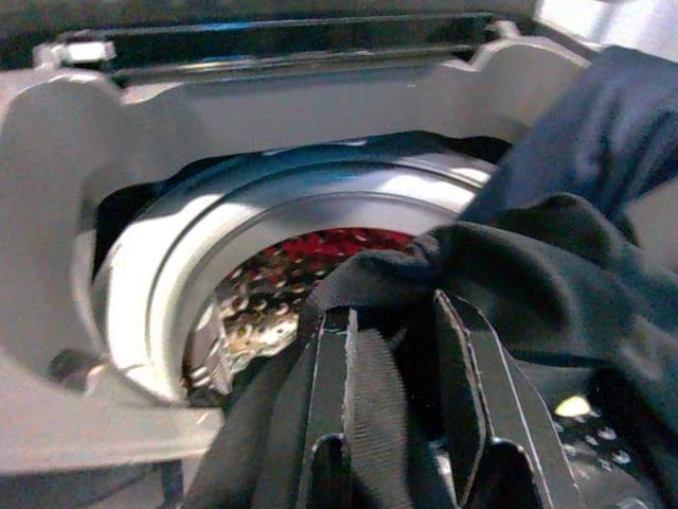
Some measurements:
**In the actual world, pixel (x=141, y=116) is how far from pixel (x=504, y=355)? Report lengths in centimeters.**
~31.9 cm

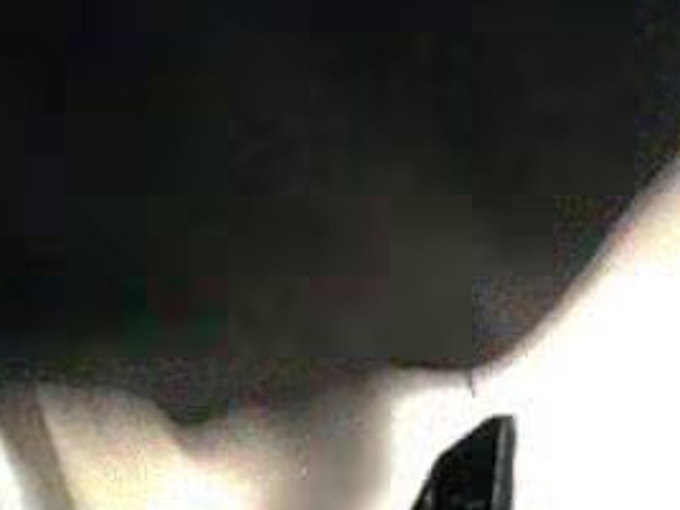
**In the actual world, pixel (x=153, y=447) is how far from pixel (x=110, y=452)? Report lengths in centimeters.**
~2.7 cm

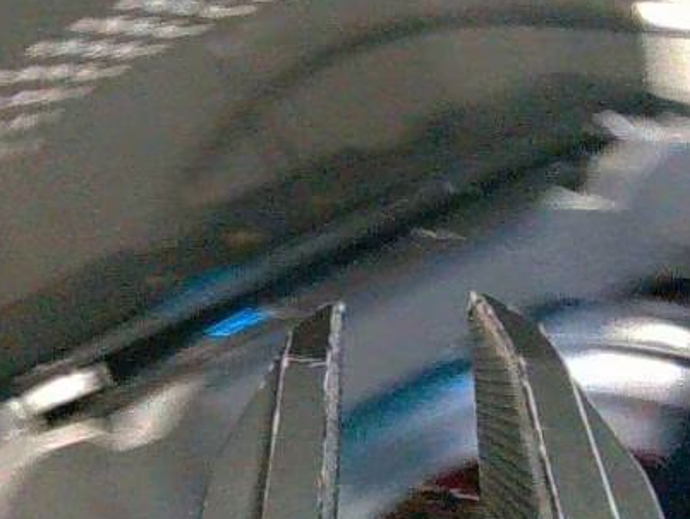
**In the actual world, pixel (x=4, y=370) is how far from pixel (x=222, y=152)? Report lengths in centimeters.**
~14.9 cm

